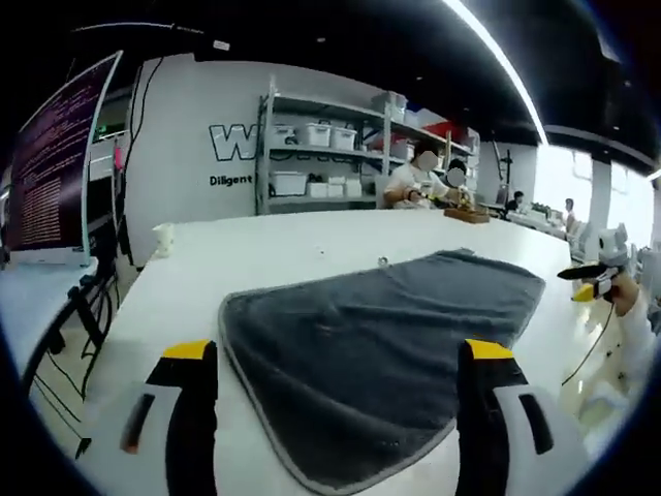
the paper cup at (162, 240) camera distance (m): 0.4
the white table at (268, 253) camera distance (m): 0.6
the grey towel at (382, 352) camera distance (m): 0.2
